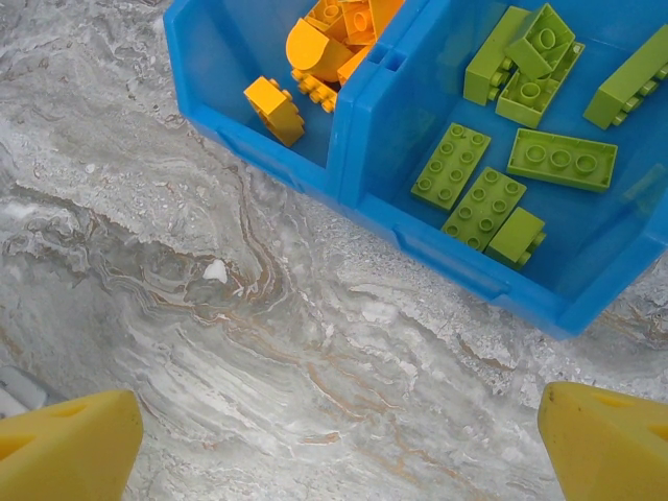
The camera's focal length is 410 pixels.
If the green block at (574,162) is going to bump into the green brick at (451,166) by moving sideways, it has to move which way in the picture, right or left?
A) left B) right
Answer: A) left
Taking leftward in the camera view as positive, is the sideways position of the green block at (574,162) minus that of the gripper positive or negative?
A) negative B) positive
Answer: A) negative
